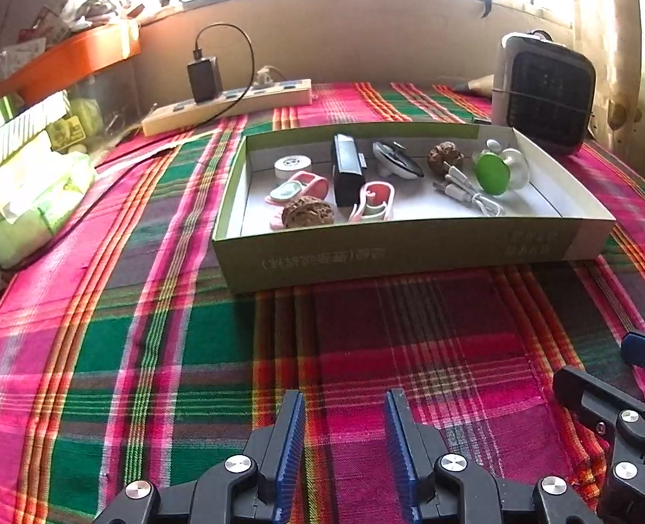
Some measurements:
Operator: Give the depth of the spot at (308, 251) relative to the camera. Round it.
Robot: about 16 cm
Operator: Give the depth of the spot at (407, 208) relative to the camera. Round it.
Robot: about 22 cm
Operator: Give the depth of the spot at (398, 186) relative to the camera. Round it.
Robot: about 24 cm
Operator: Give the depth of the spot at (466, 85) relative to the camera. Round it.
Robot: about 49 cm
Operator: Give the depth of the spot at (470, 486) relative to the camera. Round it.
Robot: about 6 cm
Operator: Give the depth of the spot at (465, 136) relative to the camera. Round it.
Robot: about 27 cm
